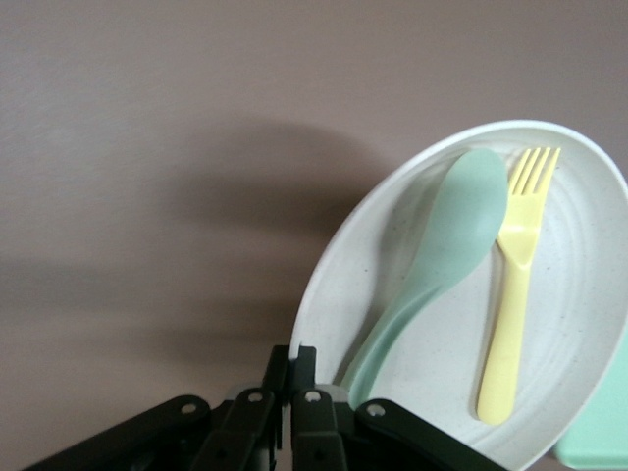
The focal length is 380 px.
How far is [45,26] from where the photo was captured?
0.651 ft

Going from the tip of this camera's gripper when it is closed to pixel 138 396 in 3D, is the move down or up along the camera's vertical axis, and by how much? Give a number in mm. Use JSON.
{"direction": "down", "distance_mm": 42}

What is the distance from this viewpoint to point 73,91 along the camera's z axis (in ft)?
0.680

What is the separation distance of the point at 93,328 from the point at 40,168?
0.099 metres

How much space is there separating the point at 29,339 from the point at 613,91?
464mm

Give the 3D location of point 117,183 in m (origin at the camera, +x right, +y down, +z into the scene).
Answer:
(-0.117, -0.033, 0.222)

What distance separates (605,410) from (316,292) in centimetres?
38.6

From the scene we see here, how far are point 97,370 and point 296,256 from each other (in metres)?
0.146

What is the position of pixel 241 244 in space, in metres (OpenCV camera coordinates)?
(-0.049, 0.003, 0.250)

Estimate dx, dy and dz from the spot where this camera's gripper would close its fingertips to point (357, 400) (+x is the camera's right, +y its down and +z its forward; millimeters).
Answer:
(29, 12, 11)

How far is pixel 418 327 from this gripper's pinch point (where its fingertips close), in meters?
0.070

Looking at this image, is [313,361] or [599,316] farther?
[599,316]

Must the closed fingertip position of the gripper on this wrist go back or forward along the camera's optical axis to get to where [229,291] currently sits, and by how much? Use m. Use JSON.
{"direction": "forward", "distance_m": 0.089}

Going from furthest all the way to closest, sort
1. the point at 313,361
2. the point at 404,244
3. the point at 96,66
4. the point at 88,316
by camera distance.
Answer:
the point at 88,316, the point at 96,66, the point at 404,244, the point at 313,361

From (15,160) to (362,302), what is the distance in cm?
20.1

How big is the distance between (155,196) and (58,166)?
53 millimetres

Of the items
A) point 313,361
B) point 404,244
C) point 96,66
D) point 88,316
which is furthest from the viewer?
point 88,316

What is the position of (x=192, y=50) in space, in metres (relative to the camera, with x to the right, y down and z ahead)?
(-0.072, -0.110, 0.220)

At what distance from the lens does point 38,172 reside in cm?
21.0

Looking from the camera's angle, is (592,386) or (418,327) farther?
(592,386)

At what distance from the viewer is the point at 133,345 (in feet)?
0.795

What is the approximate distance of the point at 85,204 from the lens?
0.720 ft

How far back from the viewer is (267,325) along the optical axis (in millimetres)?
265

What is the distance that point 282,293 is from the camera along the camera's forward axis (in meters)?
0.264

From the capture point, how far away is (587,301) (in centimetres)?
21.2

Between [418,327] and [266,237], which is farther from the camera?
[266,237]

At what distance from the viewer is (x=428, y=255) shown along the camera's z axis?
0.166 meters
